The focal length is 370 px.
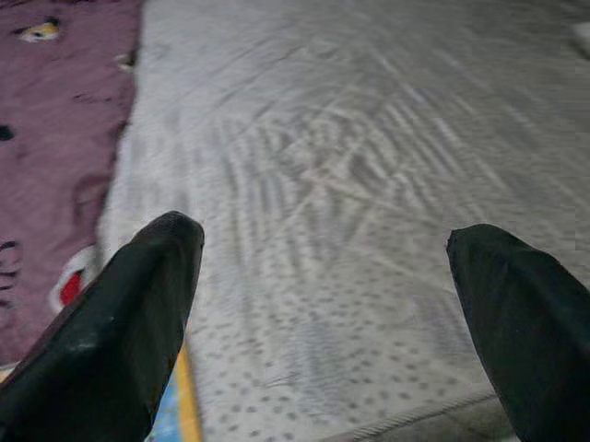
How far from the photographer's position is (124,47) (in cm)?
88.8

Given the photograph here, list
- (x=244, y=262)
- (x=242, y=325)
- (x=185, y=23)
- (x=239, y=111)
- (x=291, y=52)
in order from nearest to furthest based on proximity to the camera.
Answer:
(x=242, y=325) → (x=244, y=262) → (x=239, y=111) → (x=291, y=52) → (x=185, y=23)

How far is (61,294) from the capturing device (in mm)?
433

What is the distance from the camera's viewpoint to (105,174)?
59.4cm

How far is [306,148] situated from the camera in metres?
0.642

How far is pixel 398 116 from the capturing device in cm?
69.7

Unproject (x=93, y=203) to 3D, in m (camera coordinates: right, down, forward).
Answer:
(-0.294, -0.020, 0.548)

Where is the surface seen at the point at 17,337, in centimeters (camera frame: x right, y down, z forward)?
(-29.4, 12.7, 40.0)

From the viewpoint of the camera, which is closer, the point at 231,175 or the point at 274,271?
the point at 274,271

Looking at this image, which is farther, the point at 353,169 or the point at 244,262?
the point at 353,169

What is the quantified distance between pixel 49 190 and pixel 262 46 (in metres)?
0.601

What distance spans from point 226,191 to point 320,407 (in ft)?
1.103

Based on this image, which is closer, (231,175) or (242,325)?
(242,325)

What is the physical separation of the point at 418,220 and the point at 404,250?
6.0 cm

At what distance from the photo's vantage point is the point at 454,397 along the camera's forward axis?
0.369 metres

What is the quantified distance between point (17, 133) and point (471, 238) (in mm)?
806

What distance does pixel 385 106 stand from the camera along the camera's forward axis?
28.34 inches

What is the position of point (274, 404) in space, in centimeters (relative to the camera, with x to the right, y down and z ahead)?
(-2.1, 18.5, 37.2)

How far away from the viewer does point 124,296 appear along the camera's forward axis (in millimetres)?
62

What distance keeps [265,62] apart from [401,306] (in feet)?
2.158

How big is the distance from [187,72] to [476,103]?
0.614m

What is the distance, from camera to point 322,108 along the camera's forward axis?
0.726 meters

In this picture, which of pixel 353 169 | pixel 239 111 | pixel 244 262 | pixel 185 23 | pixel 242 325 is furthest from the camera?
pixel 185 23
